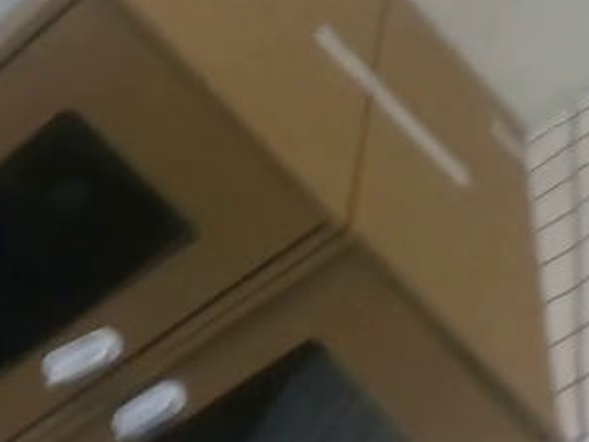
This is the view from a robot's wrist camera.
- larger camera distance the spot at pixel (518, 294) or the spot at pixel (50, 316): the spot at pixel (518, 294)
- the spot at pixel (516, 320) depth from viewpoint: 562 millimeters
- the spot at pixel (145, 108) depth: 450 millimeters
